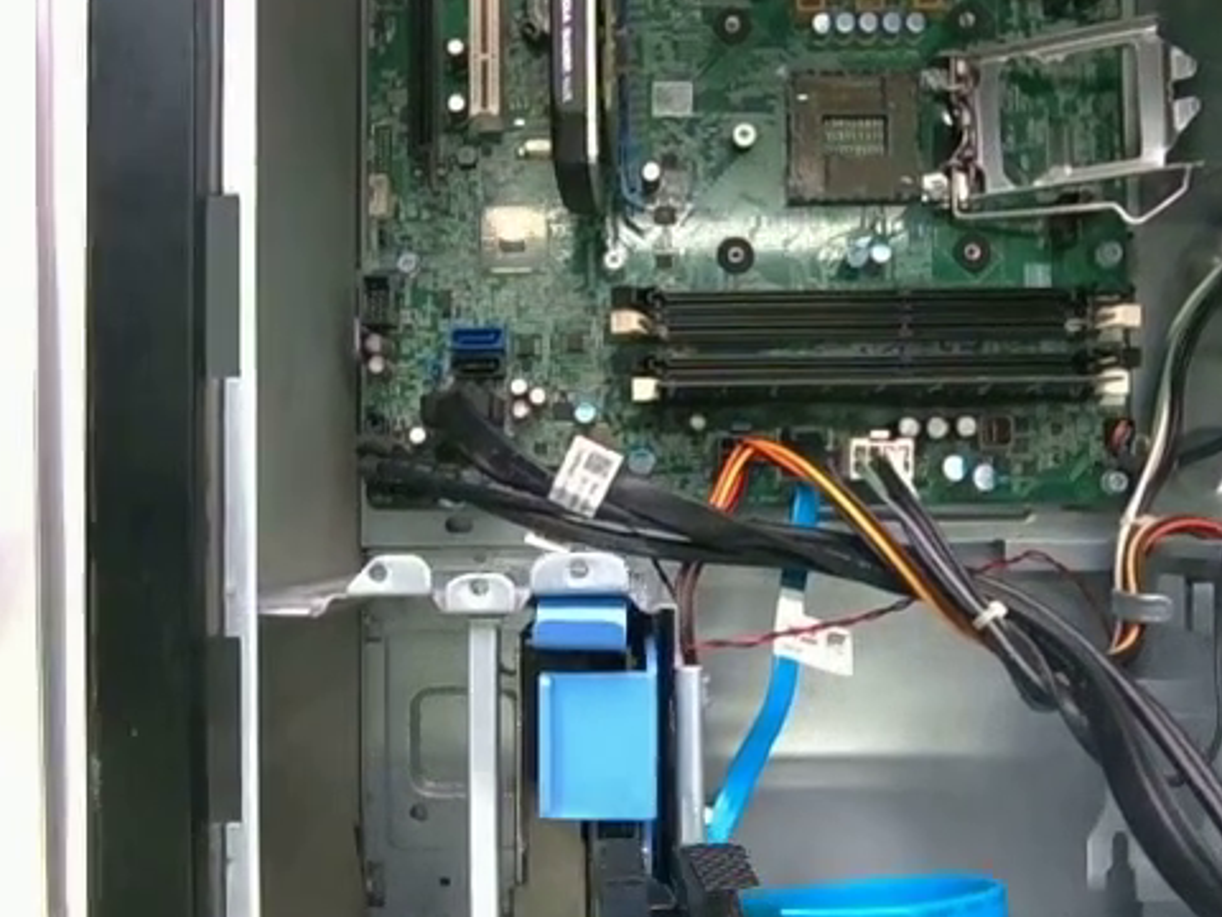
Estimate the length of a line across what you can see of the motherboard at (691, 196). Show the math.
True span ≈ 23.3 cm
Opposite edges: (367, 196), (1113, 196)
Apparent span = 1113 - 367 = 746 px
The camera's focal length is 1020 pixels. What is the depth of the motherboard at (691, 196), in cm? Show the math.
Depth = focal length * true span / apparent span = 1020 * 23.3 / 746 = 31.9 cm
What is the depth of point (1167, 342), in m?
0.32
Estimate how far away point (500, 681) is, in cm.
18.9
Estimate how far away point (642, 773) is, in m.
0.18
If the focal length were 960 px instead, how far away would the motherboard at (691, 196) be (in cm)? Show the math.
Depth = focal length * true span / apparent span = 960 * 23.3 / 746 = 30.0 cm
